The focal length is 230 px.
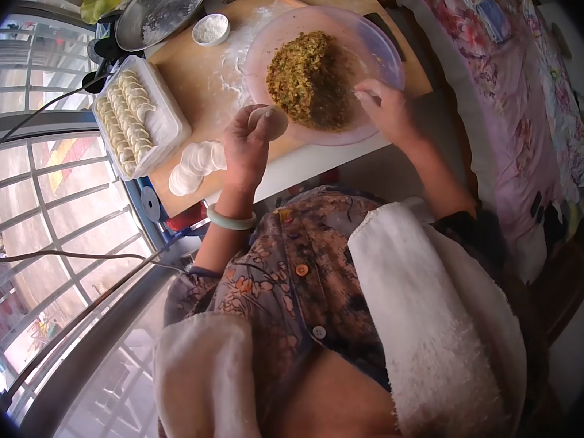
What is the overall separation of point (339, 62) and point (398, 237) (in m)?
0.433

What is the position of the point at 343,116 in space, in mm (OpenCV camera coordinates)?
(108, -211, 422)

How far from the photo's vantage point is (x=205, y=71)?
42.1 centimetres

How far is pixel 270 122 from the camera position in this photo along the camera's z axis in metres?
0.300

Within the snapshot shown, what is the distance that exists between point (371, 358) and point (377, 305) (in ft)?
0.139

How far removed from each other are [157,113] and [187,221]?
0.324m

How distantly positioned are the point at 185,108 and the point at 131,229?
1.775 metres

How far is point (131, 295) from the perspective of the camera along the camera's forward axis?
1.566ft

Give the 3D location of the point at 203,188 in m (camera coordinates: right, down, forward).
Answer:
(-0.214, -0.074, 0.512)

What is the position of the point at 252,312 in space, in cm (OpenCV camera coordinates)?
(-3.7, 8.8, 19.6)

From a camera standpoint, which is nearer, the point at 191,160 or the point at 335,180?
the point at 191,160

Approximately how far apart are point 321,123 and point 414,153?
0.627 feet

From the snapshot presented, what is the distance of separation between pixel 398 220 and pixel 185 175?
0.484 m

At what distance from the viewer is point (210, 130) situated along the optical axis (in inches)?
18.45

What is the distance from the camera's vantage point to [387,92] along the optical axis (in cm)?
25.7

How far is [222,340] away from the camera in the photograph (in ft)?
0.534

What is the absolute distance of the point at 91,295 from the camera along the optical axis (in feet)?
6.003

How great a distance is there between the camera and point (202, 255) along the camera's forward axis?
31.6 centimetres

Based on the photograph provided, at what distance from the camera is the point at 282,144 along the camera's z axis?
0.471 meters
